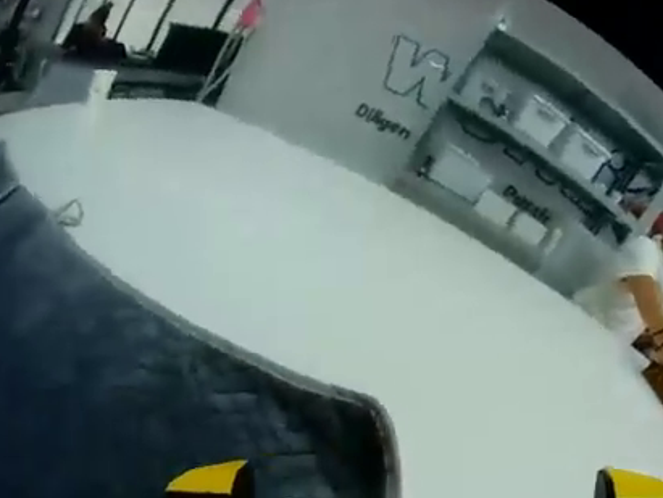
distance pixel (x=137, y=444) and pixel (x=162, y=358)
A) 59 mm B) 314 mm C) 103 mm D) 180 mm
A) 59 mm
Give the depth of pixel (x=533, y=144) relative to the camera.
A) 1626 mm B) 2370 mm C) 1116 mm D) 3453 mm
A) 1626 mm
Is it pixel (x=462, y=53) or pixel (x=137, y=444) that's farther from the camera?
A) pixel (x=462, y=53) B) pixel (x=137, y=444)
A) pixel (x=462, y=53)
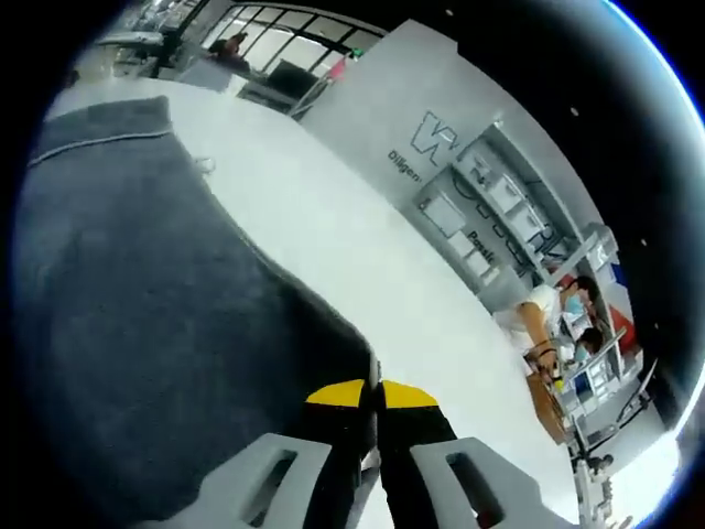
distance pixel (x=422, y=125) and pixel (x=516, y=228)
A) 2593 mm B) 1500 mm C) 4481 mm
B) 1500 mm
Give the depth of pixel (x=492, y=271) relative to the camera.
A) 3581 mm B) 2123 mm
B) 2123 mm
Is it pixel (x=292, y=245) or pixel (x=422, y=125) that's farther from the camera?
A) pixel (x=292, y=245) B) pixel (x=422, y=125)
B) pixel (x=422, y=125)
